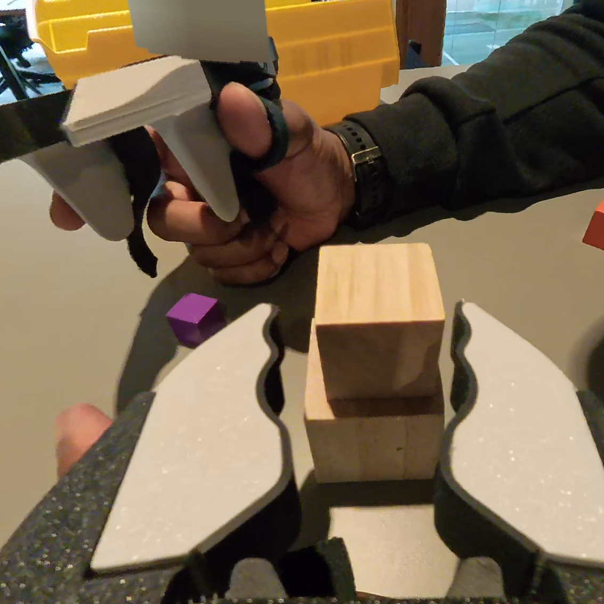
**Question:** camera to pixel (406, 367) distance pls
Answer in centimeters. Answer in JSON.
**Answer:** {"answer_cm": 13.3}

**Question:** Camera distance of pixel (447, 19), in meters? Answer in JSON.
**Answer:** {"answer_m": 3.790}

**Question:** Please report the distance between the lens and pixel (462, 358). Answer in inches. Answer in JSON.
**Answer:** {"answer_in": 3.9}

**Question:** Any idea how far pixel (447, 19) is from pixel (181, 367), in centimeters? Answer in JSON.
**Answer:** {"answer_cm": 459.0}

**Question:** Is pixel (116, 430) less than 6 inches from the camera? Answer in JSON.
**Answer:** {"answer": true}

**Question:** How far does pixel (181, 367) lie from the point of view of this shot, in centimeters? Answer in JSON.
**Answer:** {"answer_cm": 10.4}

